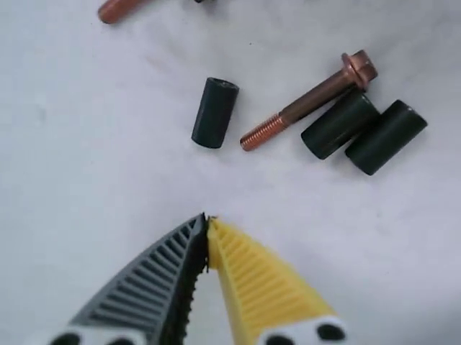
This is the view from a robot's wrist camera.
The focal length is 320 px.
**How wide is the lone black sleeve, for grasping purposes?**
Around 18 millimeters.

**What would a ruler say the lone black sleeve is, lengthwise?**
Around 37 millimeters.

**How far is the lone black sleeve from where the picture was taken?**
Around 173 millimeters.

